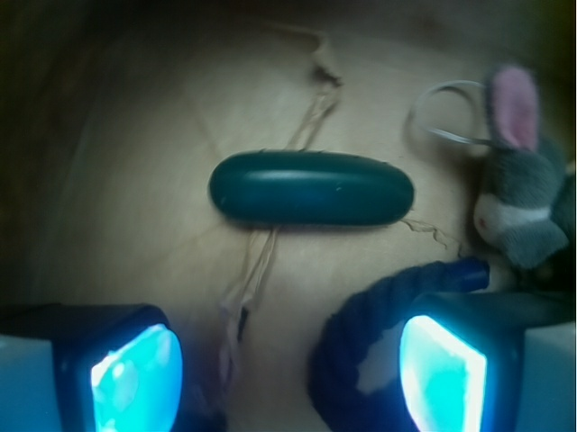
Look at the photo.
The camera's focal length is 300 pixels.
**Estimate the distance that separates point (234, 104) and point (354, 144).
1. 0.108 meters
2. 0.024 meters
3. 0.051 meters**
3. 0.051 meters

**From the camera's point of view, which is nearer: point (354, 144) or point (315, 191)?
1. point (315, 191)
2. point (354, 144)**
1. point (315, 191)

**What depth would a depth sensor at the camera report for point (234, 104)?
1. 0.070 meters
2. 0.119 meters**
2. 0.119 meters

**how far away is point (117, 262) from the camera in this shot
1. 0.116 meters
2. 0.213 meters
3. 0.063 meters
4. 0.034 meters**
1. 0.116 meters

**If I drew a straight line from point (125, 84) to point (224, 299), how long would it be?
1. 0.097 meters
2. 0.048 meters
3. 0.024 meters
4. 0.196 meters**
1. 0.097 meters

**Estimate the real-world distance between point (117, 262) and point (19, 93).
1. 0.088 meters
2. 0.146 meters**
1. 0.088 meters

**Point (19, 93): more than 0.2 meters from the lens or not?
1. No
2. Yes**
1. No

